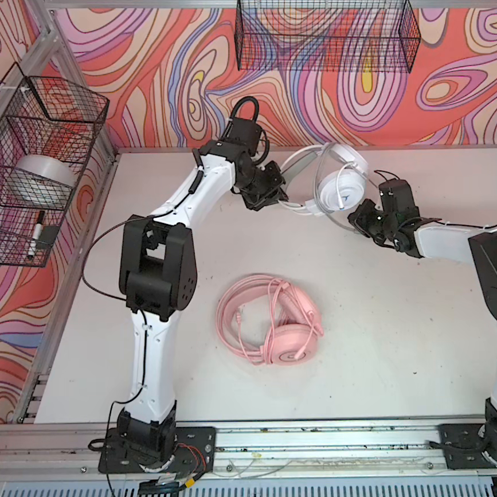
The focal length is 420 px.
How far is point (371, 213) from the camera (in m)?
0.937
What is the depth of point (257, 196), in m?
0.855
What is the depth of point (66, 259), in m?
1.032
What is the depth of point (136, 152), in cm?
127.0
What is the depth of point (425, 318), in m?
0.911
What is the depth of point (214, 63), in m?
1.070
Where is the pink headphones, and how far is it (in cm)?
(296, 334), 79.4 cm
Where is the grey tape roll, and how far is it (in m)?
(55, 171), 0.751 m
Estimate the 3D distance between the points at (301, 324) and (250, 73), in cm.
64.8
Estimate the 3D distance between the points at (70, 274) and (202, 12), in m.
0.701
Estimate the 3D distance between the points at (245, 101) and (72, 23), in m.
0.482
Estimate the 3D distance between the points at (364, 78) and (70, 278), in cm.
89.4
